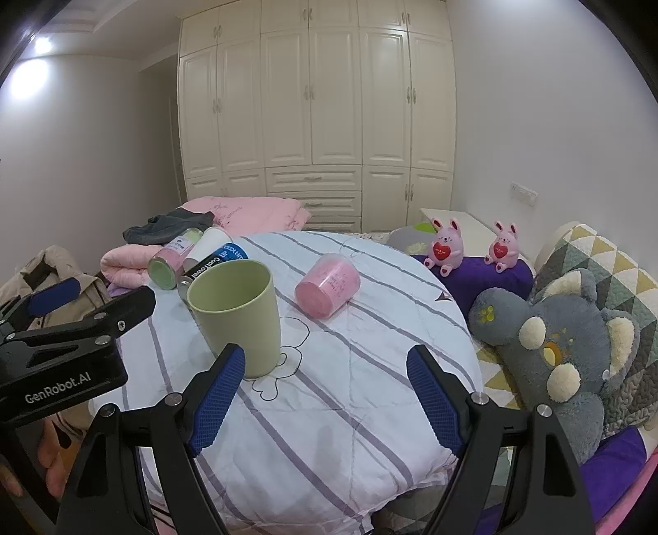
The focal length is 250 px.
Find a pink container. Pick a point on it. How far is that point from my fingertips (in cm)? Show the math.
Where the fingertips would meet: at (326, 352), depth: about 12.9 cm
Pink container: at (329, 286), depth: about 29.9 cm
Forward = object depth - fingertip depth = 29.9 - 12.9 = 17.0 cm
Right of the fingertips: about 0.5 cm
Down from the fingertips: about -3.1 cm
Distance = sqrt(forward^2 + right^2 + down^2) = sqrt(17.0^2 + 0.5^2 + (-3.1)^2) = 17.3 cm
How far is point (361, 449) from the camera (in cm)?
17.1
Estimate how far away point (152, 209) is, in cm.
268.9
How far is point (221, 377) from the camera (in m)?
0.086
